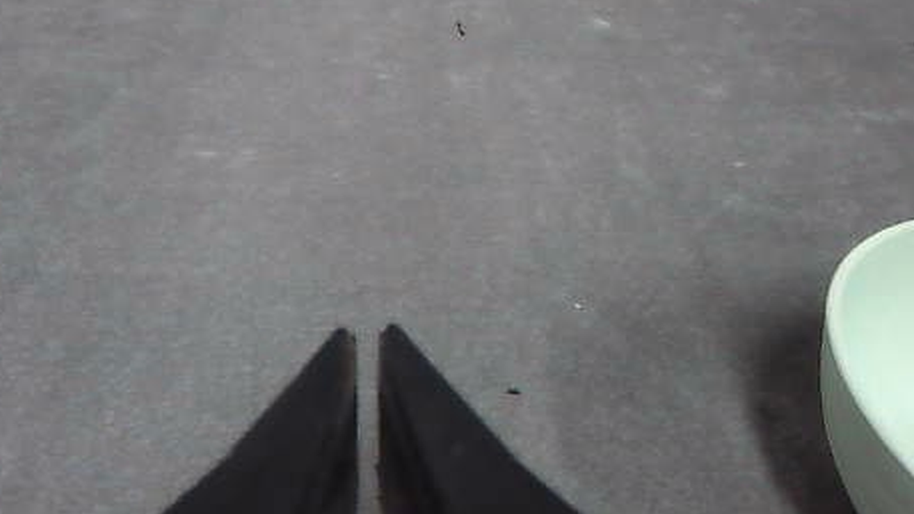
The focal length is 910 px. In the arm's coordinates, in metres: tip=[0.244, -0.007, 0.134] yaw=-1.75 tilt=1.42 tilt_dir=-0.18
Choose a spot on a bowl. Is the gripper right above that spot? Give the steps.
Bowl: at (907, 357)
Spot straight below the gripper: below the picture
Gap right in the picture ≈ 0.152 m
Gap up in the picture ≈ 0.102 m
Picture right, in the arm's axes = (cos(yaw), sin(yaw)) = (cos(-1.75), sin(-1.75)) = (-0.178, -0.984)
Picture up, in the arm's axes = (-sin(yaw), cos(yaw)) = (0.984, -0.178)
Move = gap right × picture right + gap up × picture up = 0.152 × (-0.178, -0.984) + 0.102 × (0.984, -0.178) = (0.073, -0.168) m
Goal = tip + move = (0.244, -0.007) + (0.073, -0.168) = (0.317, -0.175) m
Distance to move = √(0.073² + (-0.168)²) = 0.183 m
Lined up (within 0.02 m)? 0.183 ≥ 0.02, so no
